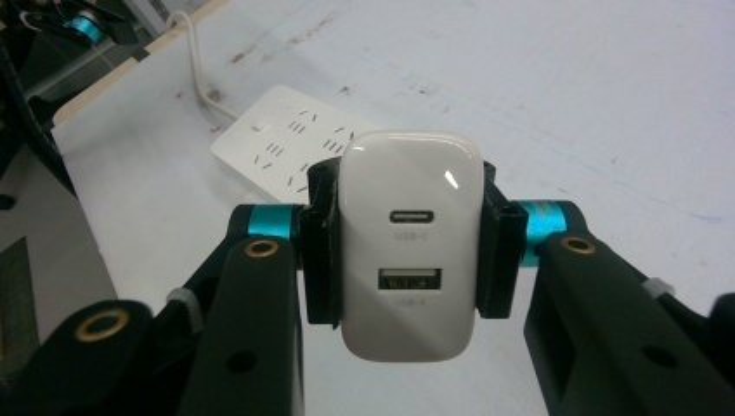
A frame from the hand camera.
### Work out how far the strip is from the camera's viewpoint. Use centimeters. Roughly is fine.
29 cm

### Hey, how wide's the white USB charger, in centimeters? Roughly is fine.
3 cm

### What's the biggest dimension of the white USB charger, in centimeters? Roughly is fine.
6 cm

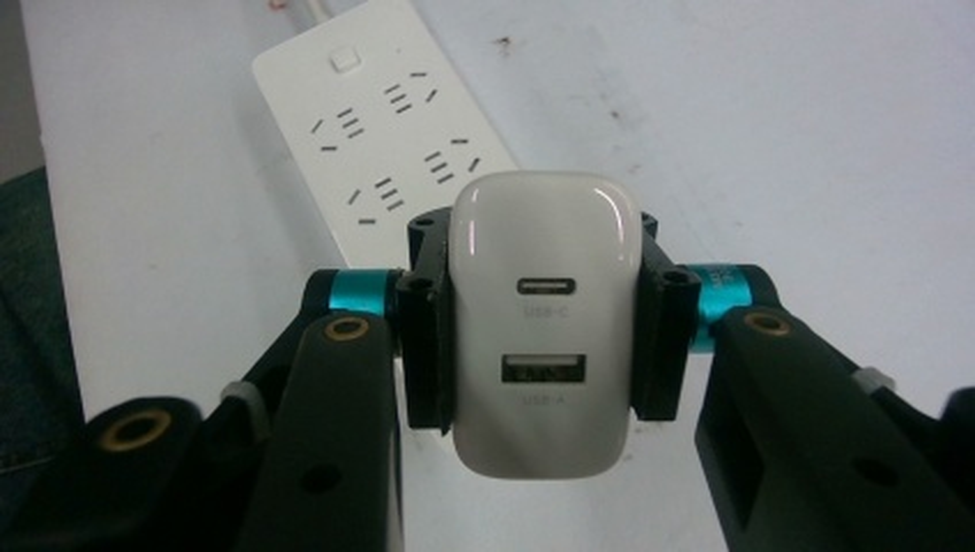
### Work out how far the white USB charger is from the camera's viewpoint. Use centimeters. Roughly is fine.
9 cm

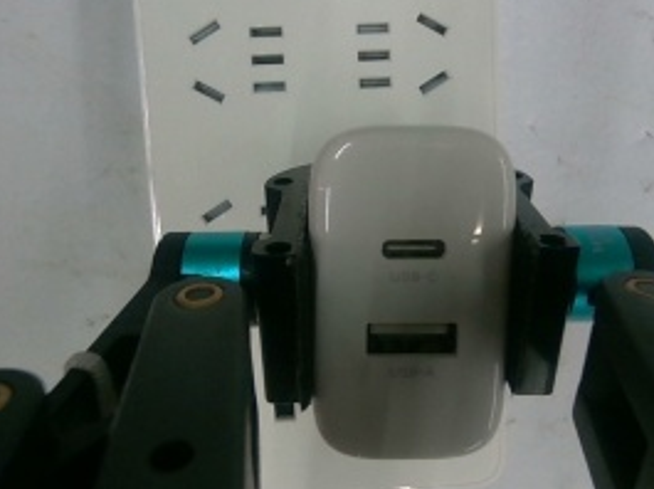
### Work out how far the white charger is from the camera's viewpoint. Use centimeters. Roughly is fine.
9 cm

